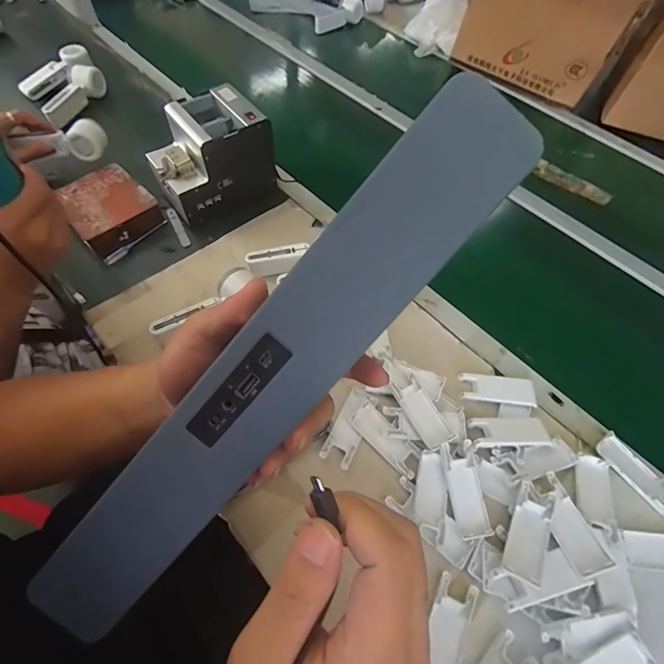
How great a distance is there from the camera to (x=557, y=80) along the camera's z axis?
0.896m

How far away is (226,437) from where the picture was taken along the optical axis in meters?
0.206

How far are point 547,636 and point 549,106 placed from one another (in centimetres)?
108.3

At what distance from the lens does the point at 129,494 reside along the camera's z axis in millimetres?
215

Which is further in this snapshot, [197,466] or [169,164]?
[169,164]

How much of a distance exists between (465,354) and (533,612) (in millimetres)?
312

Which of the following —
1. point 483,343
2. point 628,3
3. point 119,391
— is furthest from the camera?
point 628,3

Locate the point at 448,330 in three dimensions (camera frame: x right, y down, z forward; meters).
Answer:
(0.182, -0.003, 0.594)

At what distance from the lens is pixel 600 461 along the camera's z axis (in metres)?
0.482

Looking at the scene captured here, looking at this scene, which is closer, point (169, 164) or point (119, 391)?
point (119, 391)

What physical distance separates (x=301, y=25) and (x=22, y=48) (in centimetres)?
78.7

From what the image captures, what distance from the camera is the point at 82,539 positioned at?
219 mm

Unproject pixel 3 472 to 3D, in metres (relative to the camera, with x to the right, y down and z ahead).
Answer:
(-0.264, 0.113, 0.307)

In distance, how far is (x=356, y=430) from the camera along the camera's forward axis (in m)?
0.492

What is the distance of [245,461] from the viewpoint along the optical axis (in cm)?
21.0

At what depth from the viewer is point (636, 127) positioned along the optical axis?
2.952 ft

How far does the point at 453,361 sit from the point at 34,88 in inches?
41.83

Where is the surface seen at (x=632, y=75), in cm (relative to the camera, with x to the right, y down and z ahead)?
(65.5, -55.9, 82.9)

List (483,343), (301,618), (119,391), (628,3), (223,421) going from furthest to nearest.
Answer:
1. (628,3)
2. (483,343)
3. (119,391)
4. (223,421)
5. (301,618)

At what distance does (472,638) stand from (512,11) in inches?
46.58

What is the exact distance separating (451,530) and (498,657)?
11.6cm

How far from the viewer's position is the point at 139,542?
0.718 feet

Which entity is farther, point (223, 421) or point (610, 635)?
point (610, 635)
